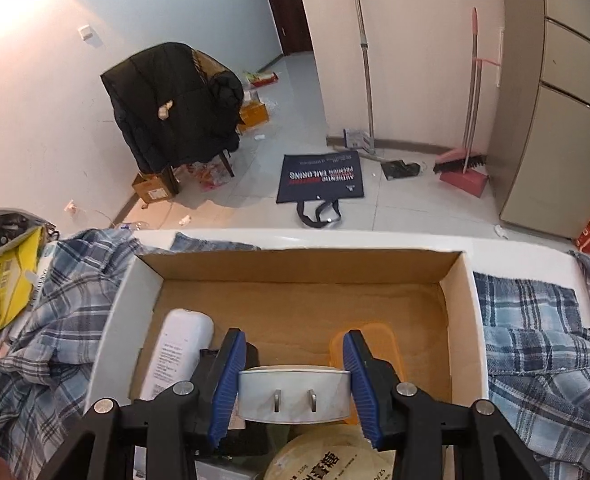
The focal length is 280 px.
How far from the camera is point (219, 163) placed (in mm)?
1575

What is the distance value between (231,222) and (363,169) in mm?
738

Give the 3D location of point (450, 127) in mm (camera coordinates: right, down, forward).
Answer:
(817, -615, 1214)

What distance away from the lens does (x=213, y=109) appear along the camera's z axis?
1.11 meters

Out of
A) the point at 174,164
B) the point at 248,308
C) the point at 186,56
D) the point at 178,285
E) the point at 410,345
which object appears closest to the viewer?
the point at 410,345

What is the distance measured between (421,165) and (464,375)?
143.7 cm

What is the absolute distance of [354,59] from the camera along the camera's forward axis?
3.658 feet

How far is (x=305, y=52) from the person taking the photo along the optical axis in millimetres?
3338

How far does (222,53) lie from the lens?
2.28m

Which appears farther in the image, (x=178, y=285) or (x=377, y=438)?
(x=178, y=285)

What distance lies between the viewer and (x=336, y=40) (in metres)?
1.07

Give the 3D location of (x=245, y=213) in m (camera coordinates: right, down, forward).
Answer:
(-0.247, -0.134, 1.376)

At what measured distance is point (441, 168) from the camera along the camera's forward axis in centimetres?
119.7

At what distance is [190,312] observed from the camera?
18.4 centimetres

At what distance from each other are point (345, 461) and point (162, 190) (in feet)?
5.71

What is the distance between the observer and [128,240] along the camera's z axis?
0.883 feet

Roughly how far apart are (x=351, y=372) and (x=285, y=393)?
0.090 ft

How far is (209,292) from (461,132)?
1519mm

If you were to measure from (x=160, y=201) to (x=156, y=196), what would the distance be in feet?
0.15

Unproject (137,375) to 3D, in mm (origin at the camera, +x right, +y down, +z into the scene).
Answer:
(-125, 104, 173)

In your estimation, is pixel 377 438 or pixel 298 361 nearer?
pixel 377 438

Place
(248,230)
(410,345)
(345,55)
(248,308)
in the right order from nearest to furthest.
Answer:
(410,345)
(248,308)
(248,230)
(345,55)

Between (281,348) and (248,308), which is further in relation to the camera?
(248,308)
